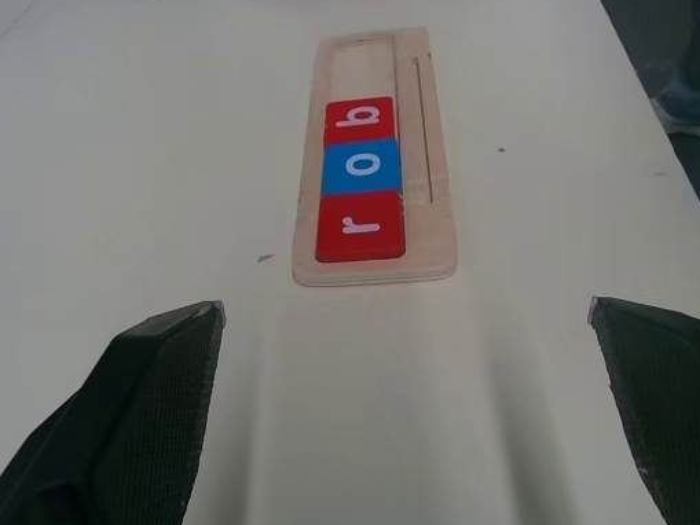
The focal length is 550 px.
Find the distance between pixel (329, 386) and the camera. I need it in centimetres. 19.8
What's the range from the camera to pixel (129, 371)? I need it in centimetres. 7.1
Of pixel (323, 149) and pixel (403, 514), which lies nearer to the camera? pixel (403, 514)
